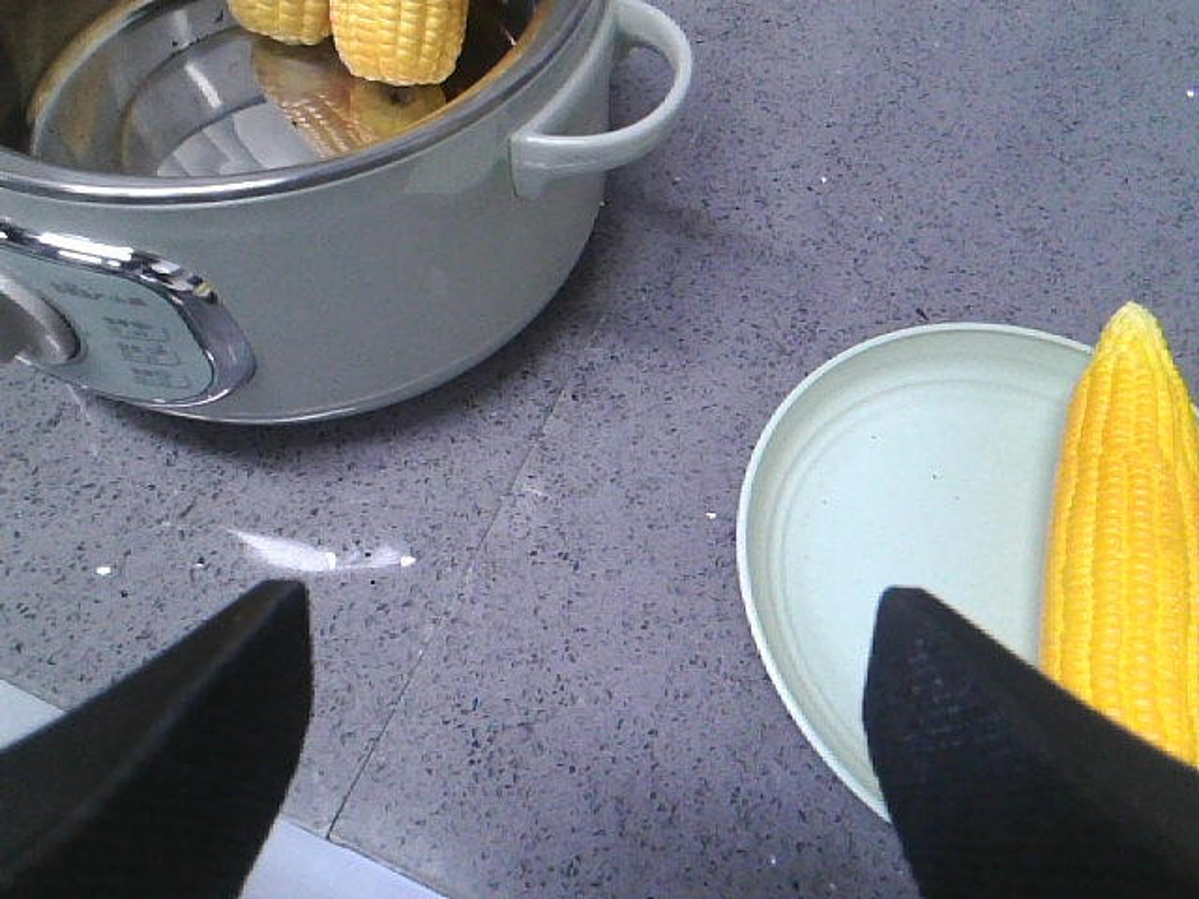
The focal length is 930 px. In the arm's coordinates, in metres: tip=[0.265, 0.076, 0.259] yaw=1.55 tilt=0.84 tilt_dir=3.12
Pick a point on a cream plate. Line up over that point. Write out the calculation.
Cream plate: pixel (902, 469)
Spot straight below the gripper: (581, 797)
Error right in the picture ≈ 0.118 m
Error up in the picture ≈ 0.116 m
Picture right, in the arm's axes = (cos(yaw), sin(yaw)) = (cos(1.55), sin(1.55)) = (0.021, 1.000)
Picture up, in the arm's axes = (-sin(yaw), cos(yaw)) = (-1.000, 0.021)
Move = error right × picture right + error up × picture up = 0.118 × (0.021, 1.000) + 0.116 × (-1.000, 0.021) = (-0.114, 0.120) m
Goal = tip + move = (0.265, 0.076) + (-0.114, 0.120) = (0.151, 0.196) m
Distance to move = √((-0.114)² + 0.120²) = 0.166 m
Lined up before moving (within 0.02 m)? 0.166 ≥ 0.02, so no
